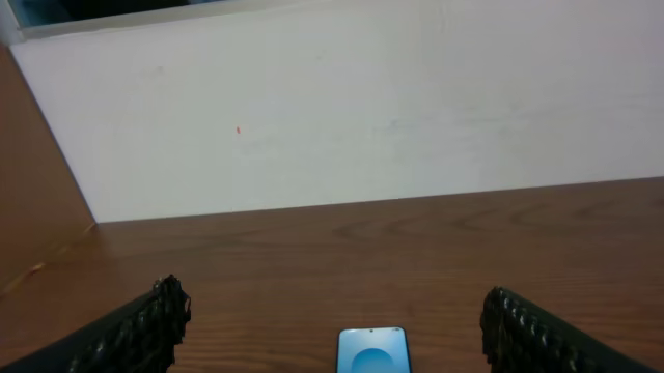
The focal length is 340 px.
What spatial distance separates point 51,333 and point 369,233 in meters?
0.463

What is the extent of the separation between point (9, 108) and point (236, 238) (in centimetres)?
44.1

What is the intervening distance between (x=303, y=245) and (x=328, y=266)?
0.244 feet

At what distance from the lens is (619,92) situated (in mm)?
561

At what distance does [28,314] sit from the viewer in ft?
1.564

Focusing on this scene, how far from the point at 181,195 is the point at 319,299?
399 millimetres

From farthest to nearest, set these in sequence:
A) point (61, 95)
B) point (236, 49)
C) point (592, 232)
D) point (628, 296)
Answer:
1. point (61, 95)
2. point (236, 49)
3. point (592, 232)
4. point (628, 296)

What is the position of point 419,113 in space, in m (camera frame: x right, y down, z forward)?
(0.148, -0.128, 0.588)

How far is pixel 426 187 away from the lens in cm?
64.7

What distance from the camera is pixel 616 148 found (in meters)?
0.603

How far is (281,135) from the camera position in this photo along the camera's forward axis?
0.617 metres

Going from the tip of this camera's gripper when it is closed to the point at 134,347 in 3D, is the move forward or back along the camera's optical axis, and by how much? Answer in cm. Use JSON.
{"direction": "back", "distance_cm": 1.9}

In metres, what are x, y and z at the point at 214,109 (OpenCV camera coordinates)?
(-0.216, -0.139, 0.603)

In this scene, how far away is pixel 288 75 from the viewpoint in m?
0.573

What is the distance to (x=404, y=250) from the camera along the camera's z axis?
20.17 inches

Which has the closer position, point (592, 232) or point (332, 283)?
point (332, 283)

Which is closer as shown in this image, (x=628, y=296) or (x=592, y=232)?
(x=628, y=296)

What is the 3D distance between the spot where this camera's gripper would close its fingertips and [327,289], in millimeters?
375

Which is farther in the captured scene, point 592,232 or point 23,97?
point 23,97

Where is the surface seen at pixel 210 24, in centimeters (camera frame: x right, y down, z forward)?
(-20.4, -26.7, 54.9)

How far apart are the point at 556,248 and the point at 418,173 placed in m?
0.251

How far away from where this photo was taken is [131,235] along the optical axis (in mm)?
652

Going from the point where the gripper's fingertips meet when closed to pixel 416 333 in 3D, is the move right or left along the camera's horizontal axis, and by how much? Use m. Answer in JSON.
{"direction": "right", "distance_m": 0.092}

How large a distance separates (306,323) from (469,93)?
17.68 inches

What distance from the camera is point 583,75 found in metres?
0.551

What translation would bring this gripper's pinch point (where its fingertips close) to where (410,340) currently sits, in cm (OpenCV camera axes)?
(8.4, 13.5, 27.2)

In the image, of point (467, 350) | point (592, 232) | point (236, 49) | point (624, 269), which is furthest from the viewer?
point (236, 49)
